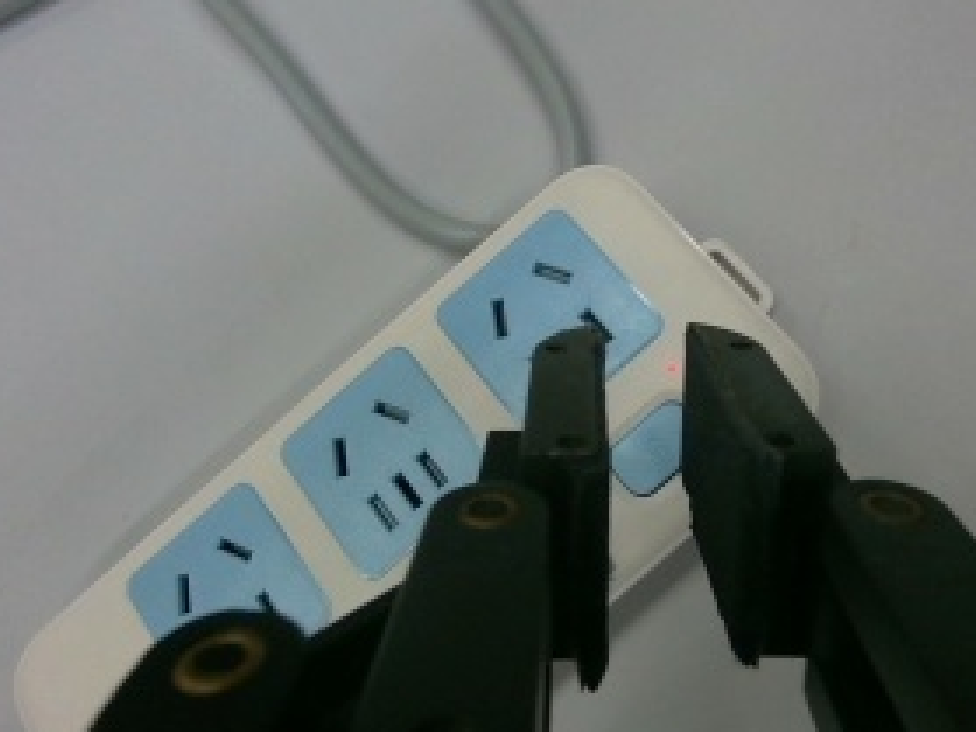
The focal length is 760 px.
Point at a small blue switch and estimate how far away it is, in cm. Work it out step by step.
Position in the image: (645, 450)
Edges: (647, 418), (647, 495)
Span in pixels = 495 - 418 = 77 px
True span ≈ 1.4 cm
Distance = focal length · true span / span in pixels = 760 · 1.4 / 77 = 13.8 cm
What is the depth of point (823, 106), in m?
0.180
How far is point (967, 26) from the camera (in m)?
0.179
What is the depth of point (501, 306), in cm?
15.2
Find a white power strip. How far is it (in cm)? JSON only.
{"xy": [418, 457], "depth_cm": 14.8}
